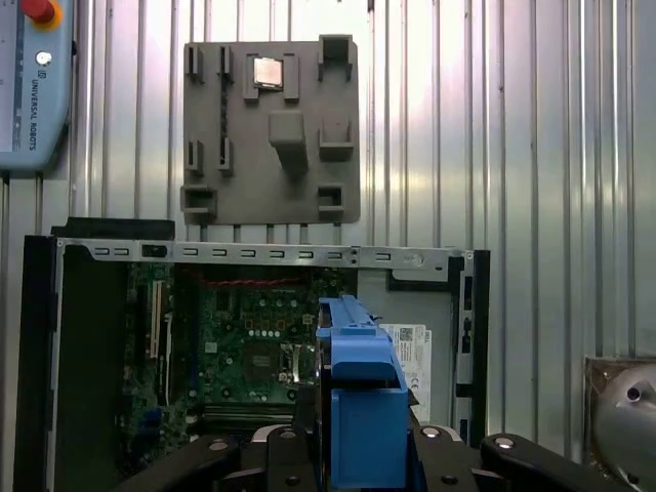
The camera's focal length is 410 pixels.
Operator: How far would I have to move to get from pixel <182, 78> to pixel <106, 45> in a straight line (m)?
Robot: 0.103 meters
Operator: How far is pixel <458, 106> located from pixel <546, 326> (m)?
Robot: 0.289 meters
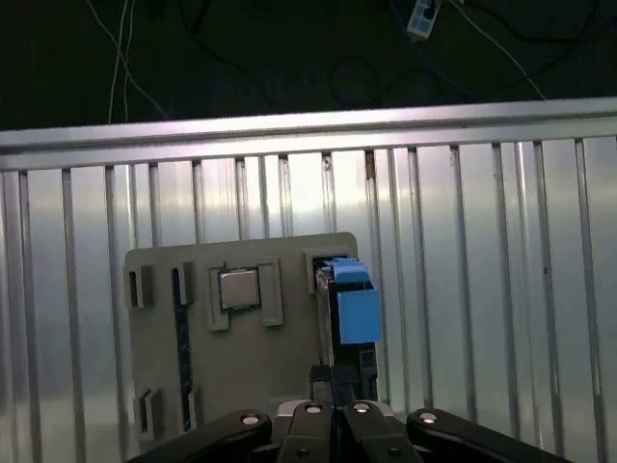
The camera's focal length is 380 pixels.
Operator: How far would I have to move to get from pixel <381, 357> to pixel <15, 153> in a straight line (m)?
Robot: 0.386 meters
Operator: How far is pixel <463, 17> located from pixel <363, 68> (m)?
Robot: 0.363 meters
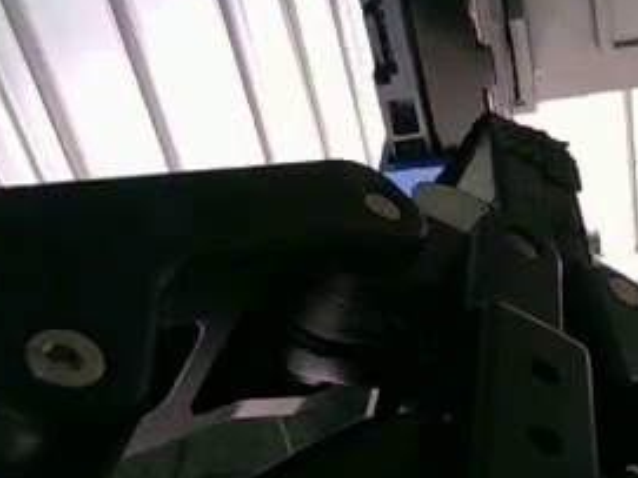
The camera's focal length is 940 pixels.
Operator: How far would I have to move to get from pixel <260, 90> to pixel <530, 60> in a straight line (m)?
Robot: 0.106 meters
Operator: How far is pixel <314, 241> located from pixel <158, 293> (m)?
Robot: 0.021 meters
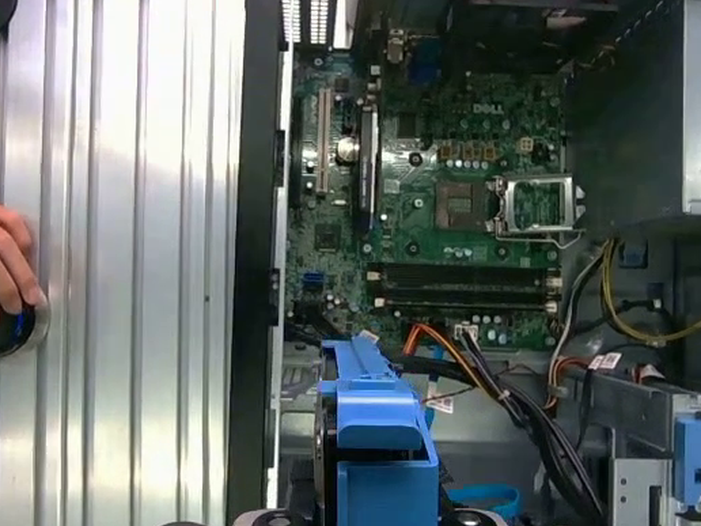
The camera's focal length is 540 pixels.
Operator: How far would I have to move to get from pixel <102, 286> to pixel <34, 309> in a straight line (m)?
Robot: 0.055 meters
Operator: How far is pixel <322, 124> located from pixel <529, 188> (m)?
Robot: 0.181 meters
